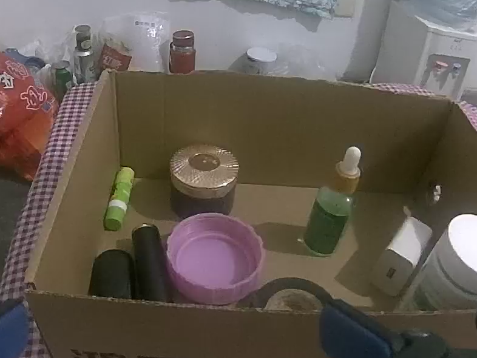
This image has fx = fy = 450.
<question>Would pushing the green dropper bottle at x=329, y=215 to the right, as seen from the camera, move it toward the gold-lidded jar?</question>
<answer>no</answer>
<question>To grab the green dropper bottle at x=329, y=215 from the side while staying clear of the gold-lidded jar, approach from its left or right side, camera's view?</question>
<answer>right</answer>
